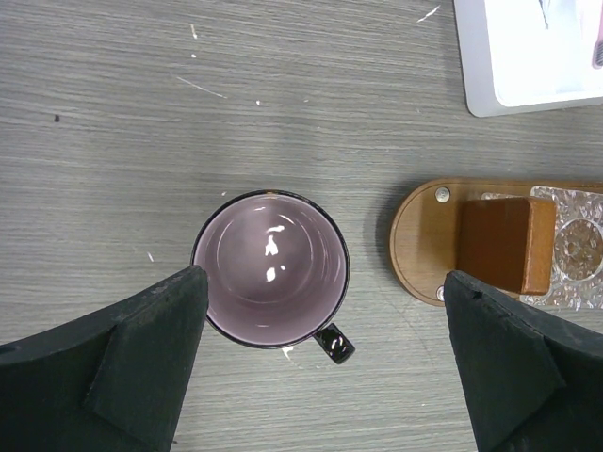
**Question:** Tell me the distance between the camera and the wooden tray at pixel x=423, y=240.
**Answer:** 11.9 inches

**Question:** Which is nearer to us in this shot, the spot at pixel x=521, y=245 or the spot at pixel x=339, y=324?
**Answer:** The spot at pixel x=521, y=245

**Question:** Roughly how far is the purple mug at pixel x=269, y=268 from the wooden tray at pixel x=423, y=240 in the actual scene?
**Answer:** 4.6 inches

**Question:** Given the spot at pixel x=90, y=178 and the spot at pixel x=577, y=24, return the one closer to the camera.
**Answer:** The spot at pixel x=90, y=178

